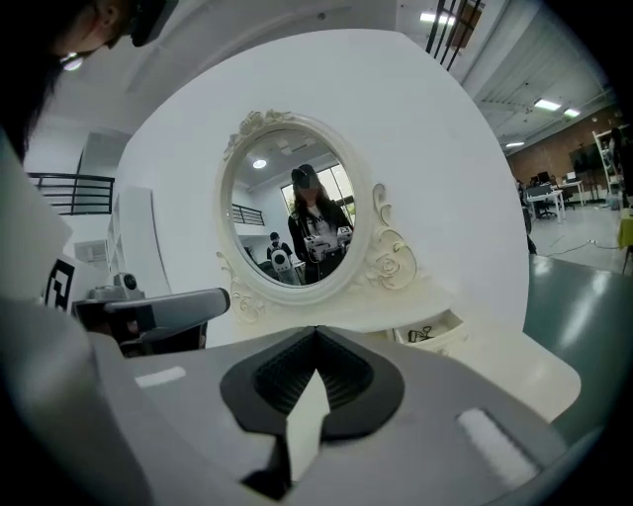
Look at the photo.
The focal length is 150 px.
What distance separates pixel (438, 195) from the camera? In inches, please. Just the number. 13.9
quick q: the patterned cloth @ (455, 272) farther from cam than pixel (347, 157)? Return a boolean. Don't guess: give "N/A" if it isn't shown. N/A
